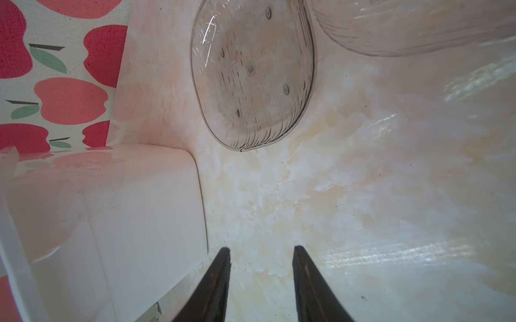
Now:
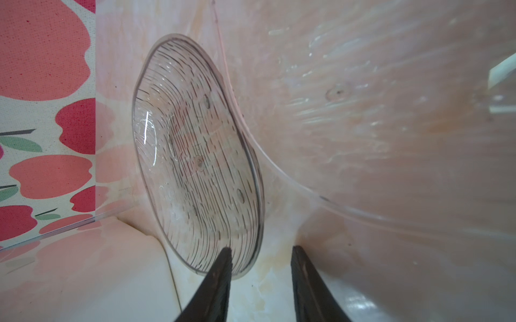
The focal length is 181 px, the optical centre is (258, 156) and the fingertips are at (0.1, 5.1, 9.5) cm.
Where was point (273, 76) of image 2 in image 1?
out of view
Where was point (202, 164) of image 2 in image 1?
[253, 70]
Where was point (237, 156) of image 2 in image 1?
[289, 57]
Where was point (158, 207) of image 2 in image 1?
[205, 111]
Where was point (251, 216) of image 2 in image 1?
[292, 106]
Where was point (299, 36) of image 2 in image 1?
out of view
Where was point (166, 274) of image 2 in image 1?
[194, 178]
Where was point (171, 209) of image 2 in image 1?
[215, 115]
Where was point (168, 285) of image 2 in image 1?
[196, 187]
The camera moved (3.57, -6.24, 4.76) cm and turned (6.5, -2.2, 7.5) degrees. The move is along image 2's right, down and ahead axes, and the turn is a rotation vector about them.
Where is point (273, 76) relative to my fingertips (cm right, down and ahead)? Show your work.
Match in image 1: out of view, so can't triangulate
Depth ≈ 8.7 cm
Right of the camera ≈ 0.7 cm
Down from the camera ≈ -3.6 cm
From the fingertips = (right, down, depth) - fingertips = (0.7, -3.6, 8.7) - (0.1, 5.1, 9.5) = (0.6, -8.7, -0.8) cm
Would closing now pinch that exact spot? no
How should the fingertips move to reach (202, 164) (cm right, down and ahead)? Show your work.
Match in image 1: (253, 70)
Lens distortion: small, but non-square pixels can throw off triangulation
Depth ≈ 13.5 cm
Right of the camera = (x - centre x) * depth / focal length = (202 - 258) * 13.5 / 181 = -4.2 cm
Down from the camera = (y - centre y) * depth / focal length = (164 - 156) * 13.5 / 181 = 0.6 cm
From the fingertips = (right, down, depth) - fingertips = (-4.2, 0.6, 13.5) - (0.1, 5.1, 9.5) = (-4.3, -4.5, 4.0) cm
Would closing now pinch that exact spot? no
